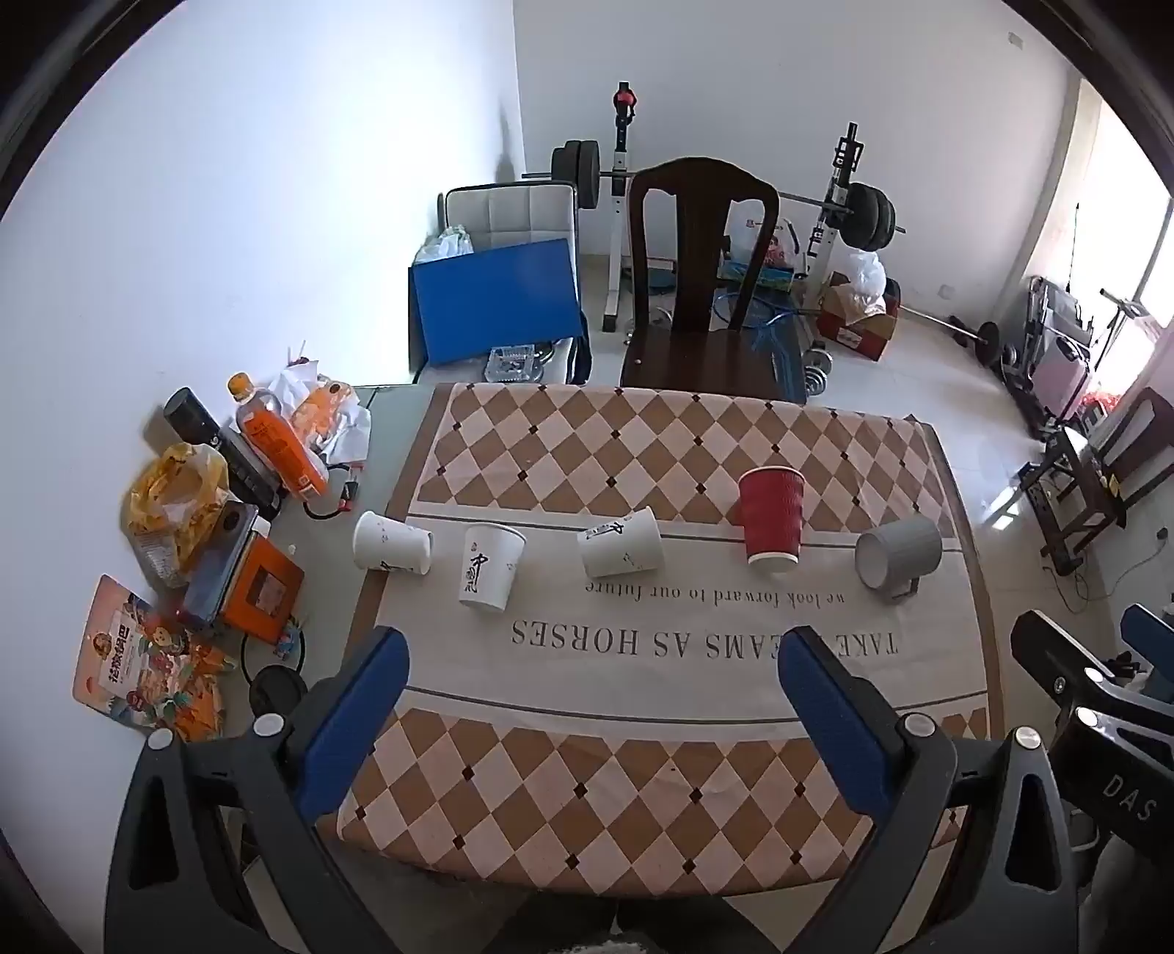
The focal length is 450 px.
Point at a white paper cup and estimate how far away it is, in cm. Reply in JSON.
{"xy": [495, 548], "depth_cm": 48.5}
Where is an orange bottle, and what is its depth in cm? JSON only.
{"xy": [263, 425], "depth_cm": 45.4}
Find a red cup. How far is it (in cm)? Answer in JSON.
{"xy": [768, 492], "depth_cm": 50.4}
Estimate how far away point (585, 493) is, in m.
0.59
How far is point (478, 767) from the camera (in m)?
0.41
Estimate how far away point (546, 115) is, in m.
1.57
